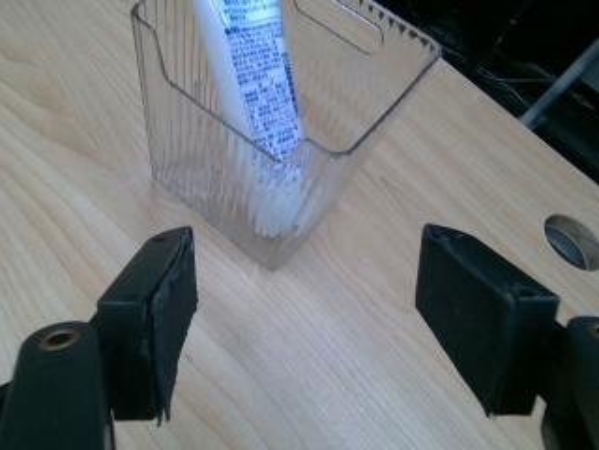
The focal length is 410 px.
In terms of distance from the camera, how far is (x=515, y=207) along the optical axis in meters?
0.331

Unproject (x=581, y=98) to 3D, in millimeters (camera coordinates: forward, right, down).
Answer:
(1802, 1199, -540)

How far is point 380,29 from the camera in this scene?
20.1cm

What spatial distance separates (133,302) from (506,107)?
74.66 inches

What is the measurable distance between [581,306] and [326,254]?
0.613ft

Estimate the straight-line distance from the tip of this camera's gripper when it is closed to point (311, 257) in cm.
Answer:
13.7

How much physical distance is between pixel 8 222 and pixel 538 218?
36.5 centimetres

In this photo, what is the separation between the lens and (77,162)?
238 mm

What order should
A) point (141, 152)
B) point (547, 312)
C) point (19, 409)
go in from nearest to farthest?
point (19, 409) → point (547, 312) → point (141, 152)

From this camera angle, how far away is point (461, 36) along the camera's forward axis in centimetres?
187.4

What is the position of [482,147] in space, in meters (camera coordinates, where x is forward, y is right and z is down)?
(0.361, 0.157, -0.067)

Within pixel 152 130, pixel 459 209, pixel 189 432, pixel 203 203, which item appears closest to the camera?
pixel 189 432

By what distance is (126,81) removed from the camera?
283mm

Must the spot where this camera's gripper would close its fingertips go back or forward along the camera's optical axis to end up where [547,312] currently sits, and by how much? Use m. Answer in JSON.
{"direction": "back", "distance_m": 0.043}

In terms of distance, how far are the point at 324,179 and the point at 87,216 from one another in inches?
5.60

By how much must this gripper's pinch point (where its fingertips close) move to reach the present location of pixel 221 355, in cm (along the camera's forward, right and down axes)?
(9.0, -4.1, 5.9)

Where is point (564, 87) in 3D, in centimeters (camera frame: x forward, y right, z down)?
(150.5, 94.4, -49.2)

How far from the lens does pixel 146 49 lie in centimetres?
16.7

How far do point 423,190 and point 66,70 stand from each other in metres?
0.271

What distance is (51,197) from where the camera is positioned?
0.221 m

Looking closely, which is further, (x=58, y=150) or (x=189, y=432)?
(x=58, y=150)

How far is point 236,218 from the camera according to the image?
217 millimetres

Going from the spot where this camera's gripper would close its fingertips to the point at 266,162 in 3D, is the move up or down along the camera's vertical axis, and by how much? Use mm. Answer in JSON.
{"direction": "up", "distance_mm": 33}

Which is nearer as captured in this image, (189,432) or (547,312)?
(547,312)

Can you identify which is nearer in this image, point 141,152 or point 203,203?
point 203,203

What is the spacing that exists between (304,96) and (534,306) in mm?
204

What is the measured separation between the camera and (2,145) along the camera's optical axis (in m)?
0.229
